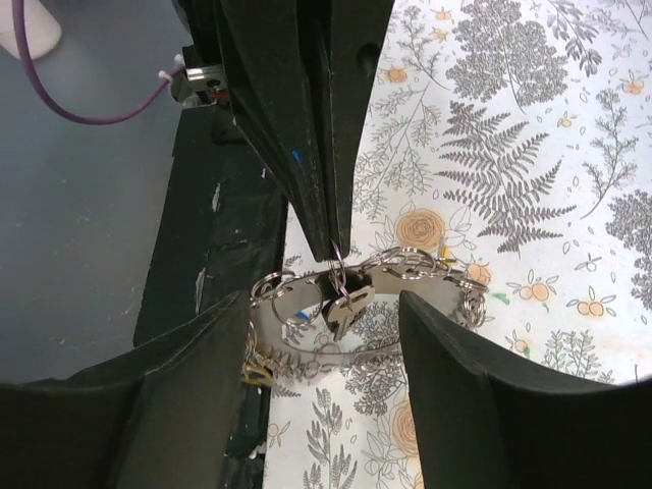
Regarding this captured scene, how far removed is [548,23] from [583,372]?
33.1 cm

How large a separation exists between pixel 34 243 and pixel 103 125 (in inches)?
6.02

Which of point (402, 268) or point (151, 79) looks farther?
point (151, 79)

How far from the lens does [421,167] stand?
0.349 metres

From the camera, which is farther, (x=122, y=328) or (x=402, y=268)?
(x=122, y=328)

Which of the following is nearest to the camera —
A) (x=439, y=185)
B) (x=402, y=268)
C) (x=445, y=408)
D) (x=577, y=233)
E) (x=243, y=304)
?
(x=445, y=408)

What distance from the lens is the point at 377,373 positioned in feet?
0.939

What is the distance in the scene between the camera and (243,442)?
0.286 m

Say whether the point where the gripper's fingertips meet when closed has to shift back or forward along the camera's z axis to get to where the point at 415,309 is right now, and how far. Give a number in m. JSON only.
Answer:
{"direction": "back", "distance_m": 0.030}

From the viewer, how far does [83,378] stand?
0.068 m

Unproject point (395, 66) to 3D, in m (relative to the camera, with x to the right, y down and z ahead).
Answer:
(0.070, -0.185, 0.404)

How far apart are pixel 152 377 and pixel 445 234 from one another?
0.281 meters

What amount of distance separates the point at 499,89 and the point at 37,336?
47.9cm

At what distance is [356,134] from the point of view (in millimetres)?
141

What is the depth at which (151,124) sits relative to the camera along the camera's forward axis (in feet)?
1.452

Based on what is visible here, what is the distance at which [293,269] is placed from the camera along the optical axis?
0.332m

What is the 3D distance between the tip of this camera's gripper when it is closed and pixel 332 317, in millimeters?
31

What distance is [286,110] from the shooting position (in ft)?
0.429

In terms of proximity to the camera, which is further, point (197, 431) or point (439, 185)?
point (439, 185)

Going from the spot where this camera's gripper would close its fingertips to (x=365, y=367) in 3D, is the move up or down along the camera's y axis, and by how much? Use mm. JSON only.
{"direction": "down", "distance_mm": 67}

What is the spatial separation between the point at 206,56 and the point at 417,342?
0.458 ft

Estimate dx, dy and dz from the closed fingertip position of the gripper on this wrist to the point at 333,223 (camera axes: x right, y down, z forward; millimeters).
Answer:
(4, -29, 7)

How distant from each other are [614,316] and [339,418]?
20.2 centimetres

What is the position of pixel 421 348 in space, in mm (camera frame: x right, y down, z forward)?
(26, 28, 110)

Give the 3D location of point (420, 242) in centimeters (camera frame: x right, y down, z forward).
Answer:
(7.5, -0.5, 32.1)

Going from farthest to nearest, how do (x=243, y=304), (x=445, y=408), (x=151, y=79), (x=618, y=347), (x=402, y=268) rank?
1. (x=151, y=79)
2. (x=618, y=347)
3. (x=402, y=268)
4. (x=243, y=304)
5. (x=445, y=408)

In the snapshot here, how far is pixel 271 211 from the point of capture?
0.364 metres
